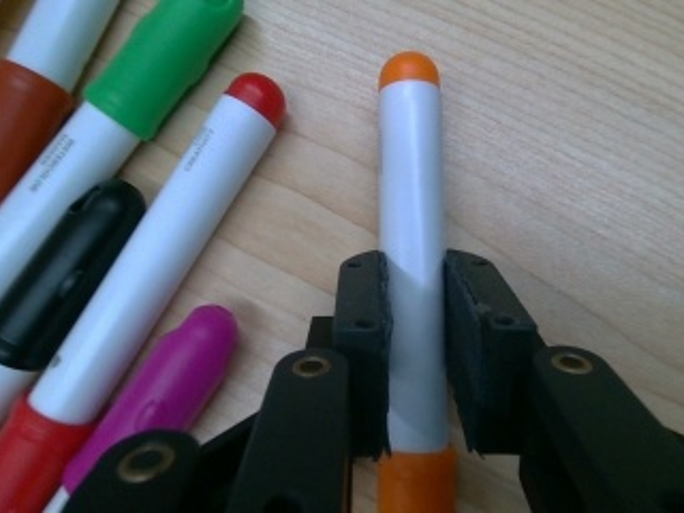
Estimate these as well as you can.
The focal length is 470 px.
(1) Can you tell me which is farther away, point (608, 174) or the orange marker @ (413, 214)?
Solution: Point (608, 174) lies farther out.
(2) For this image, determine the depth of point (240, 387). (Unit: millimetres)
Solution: It's 114 mm away.
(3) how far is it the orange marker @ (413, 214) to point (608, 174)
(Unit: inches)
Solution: roughly 2.3 in
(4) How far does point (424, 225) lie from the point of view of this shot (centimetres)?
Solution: It's about 8.6 cm away.
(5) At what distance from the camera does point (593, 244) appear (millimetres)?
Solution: 109 mm, roughly.
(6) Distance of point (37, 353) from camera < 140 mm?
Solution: yes
